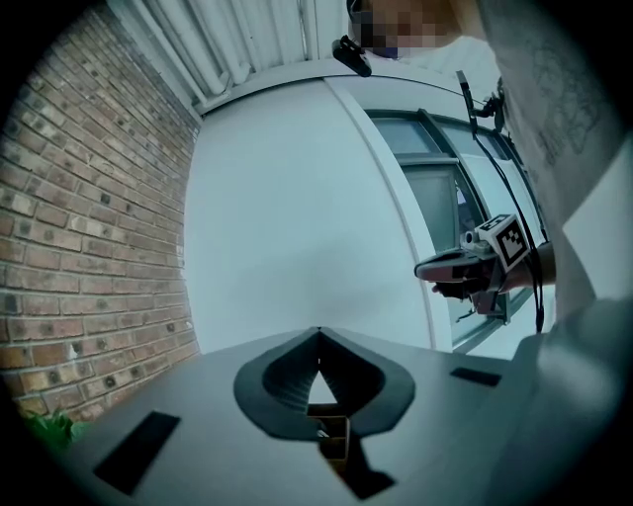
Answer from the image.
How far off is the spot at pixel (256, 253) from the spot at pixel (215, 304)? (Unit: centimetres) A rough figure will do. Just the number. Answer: 31
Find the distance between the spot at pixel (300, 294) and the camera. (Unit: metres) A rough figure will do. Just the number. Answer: 0.56
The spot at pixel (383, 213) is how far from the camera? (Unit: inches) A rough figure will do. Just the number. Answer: 23
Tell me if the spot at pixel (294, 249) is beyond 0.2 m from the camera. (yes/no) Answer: Yes.
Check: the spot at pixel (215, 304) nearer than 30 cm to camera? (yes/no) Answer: No.
